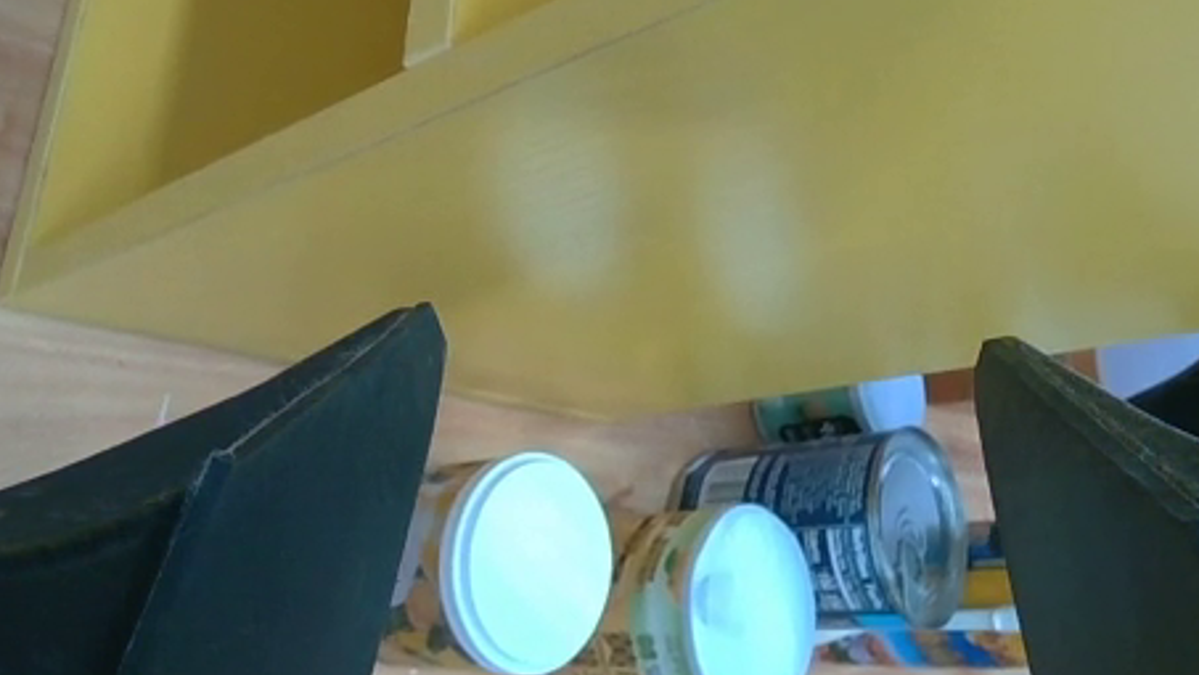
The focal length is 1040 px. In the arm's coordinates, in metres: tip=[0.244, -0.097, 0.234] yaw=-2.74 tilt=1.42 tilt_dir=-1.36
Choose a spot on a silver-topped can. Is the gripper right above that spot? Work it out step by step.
Silver-topped can: at (872, 504)
Where the gripper would land: (39, 498)
Offset right in the image ≈ 0.267 m
Offset up in the image ≈ 0.033 m
Image right, in the arm's axes = (cos(yaw), sin(yaw)) = (cos(-2.74), sin(-2.74)) = (-0.920, -0.391)
Image up, in the arm's axes = (-sin(yaw), cos(yaw)) = (0.391, -0.920)
Move = offset right × image right + offset up × image up = 0.267 × (-0.920, -0.391) + 0.033 × (0.391, -0.920) = (-0.233, -0.135) m
New position = tip + move = (0.244, -0.097) + (-0.233, -0.135) = (0.011, -0.232) m
Distance to move = √((-0.233)² + (-0.135)²) = 0.269 m
Lined up (within 0.02 m)? 0.269 ≥ 0.02, so no
